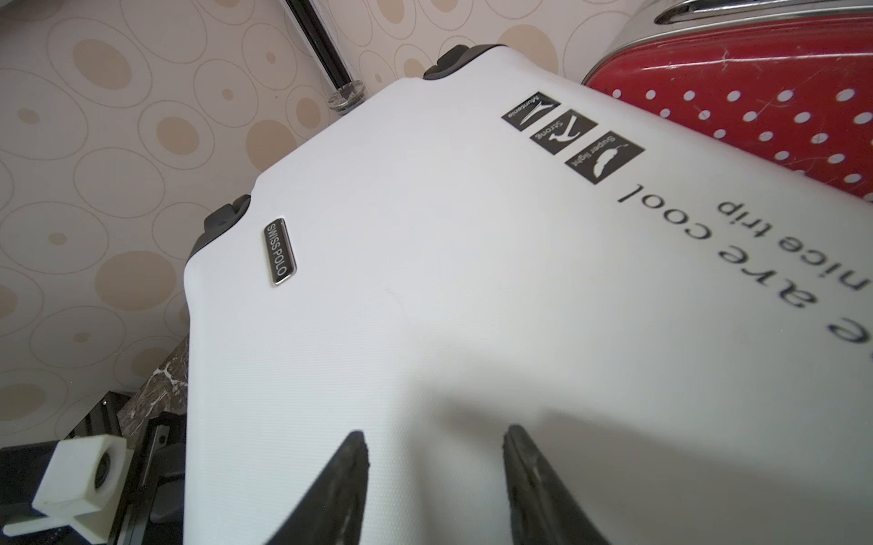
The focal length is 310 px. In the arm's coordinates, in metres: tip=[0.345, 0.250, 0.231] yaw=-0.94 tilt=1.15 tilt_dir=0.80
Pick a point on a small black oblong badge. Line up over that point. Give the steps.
Small black oblong badge: at (283, 265)
Going straight down, the gripper lands at: (451, 452)
Error right in the image ≈ -0.100 m
Error up in the image ≈ 0.095 m
Image right, in the arm's axes = (cos(yaw), sin(yaw)) = (cos(-0.94), sin(-0.94)) = (0.590, -0.808)
Image up, in the arm's axes = (-sin(yaw), cos(yaw)) = (0.808, 0.590)
Move = error right × image right + error up × image up = -0.100 × (0.590, -0.808) + 0.095 × (0.808, 0.590) = (0.018, 0.137) m
Target = tip + move = (0.345, 0.250) + (0.018, 0.137) = (0.363, 0.387) m
Distance to move = √(0.018² + 0.137²) = 0.138 m
Already lined up (within 0.02 m)? 0.138 ≥ 0.02, so no
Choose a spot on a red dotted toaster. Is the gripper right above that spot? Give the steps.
Red dotted toaster: at (756, 72)
Going straight down, the gripper lands at: (451, 452)
Error right in the image ≈ 0.192 m
Error up in the image ≈ 0.189 m
Image right, in the arm's axes = (cos(yaw), sin(yaw)) = (cos(-0.94), sin(-0.94)) = (0.590, -0.808)
Image up, in the arm's axes = (-sin(yaw), cos(yaw)) = (0.808, 0.590)
Move = error right × image right + error up × image up = 0.192 × (0.590, -0.808) + 0.189 × (0.808, 0.590) = (0.266, -0.044) m
Target = tip + move = (0.345, 0.250) + (0.266, -0.044) = (0.611, 0.206) m
Distance to move = √(0.266² + (-0.044)²) = 0.270 m
Lined up (within 0.02 m)? 0.270 ≥ 0.02, so no
